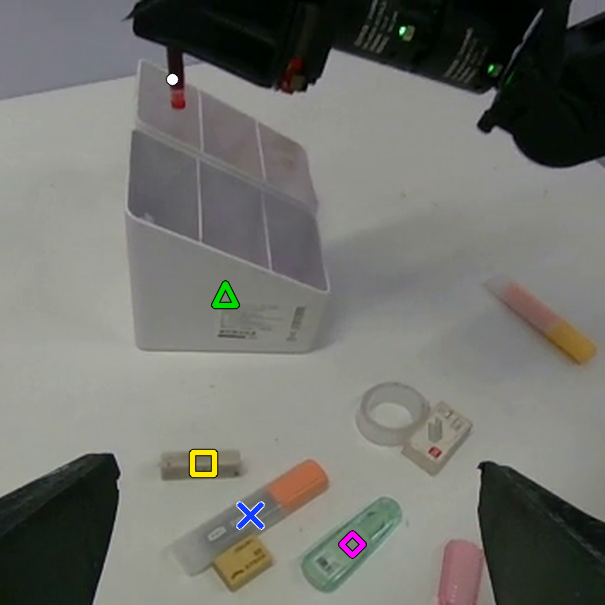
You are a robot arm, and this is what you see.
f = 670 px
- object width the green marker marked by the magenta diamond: 3cm
